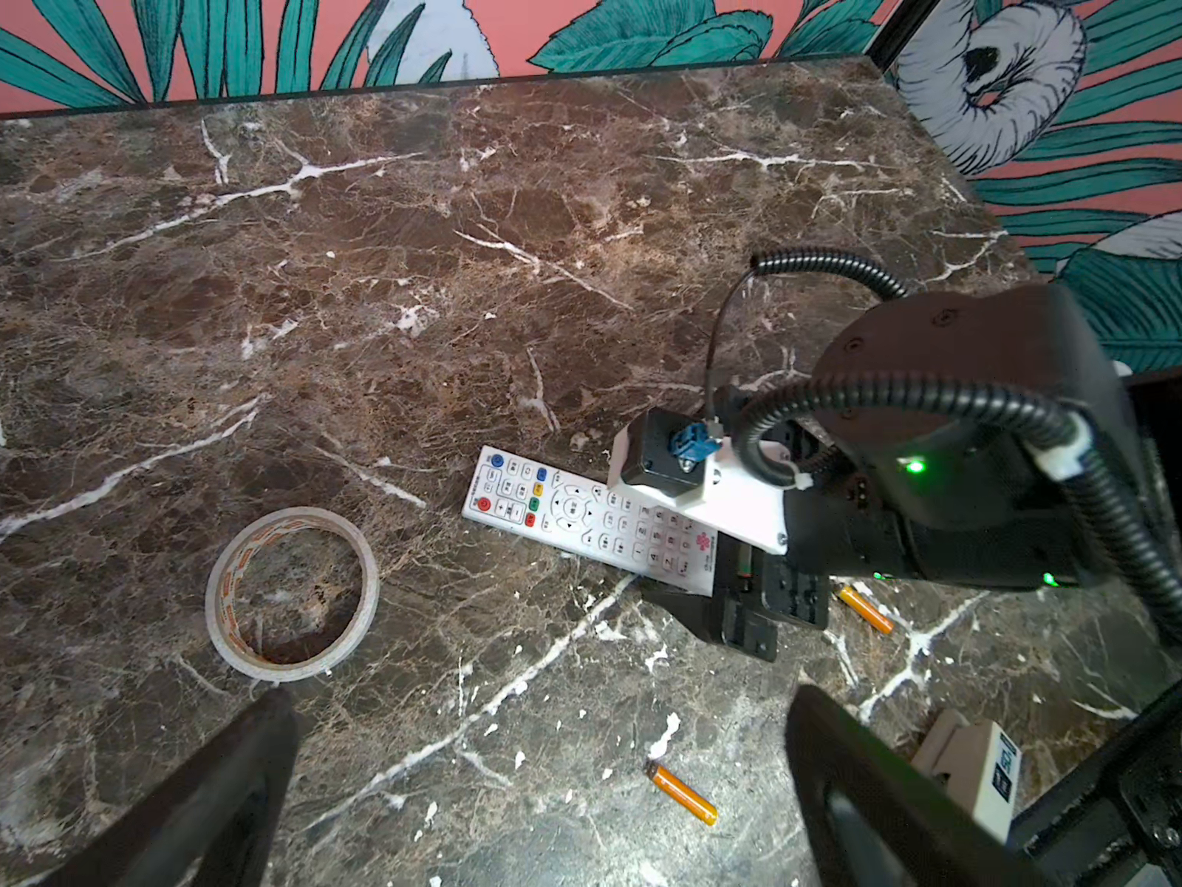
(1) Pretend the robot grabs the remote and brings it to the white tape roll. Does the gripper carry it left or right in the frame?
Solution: Left
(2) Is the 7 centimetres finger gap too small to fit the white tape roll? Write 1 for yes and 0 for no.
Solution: 1
